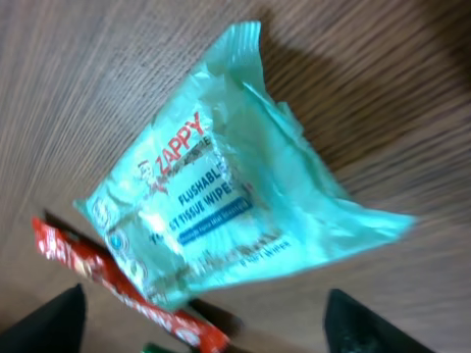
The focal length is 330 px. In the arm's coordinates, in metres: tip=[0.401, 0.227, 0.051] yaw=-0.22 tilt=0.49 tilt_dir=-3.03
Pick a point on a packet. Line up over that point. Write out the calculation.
Packet: pixel (220, 209)
Spot straight below the gripper: (242, 240)
Offset right in the picture ≈ -0.009 m
Offset up in the picture ≈ 0.010 m
Picture right, in the arm's axes = (cos(yaw), sin(yaw)) = (cos(-0.22), sin(-0.22)) = (0.976, -0.218)
Picture up, in the arm's axes = (-sin(yaw), cos(yaw)) = (0.218, 0.976)
Move = offset right × picture right + offset up × picture up = -0.009 × (0.976, -0.218) + 0.010 × (0.218, 0.976) = (-0.007, 0.012) m
Target = tip + move = (0.401, 0.227) + (-0.007, 0.012) = (0.394, 0.239) m
Length of the move = √((-0.007)² + 0.012²) = 0.014 m
Lined up before the move (within 0.02 m)? 0.014 < 0.02, so yes
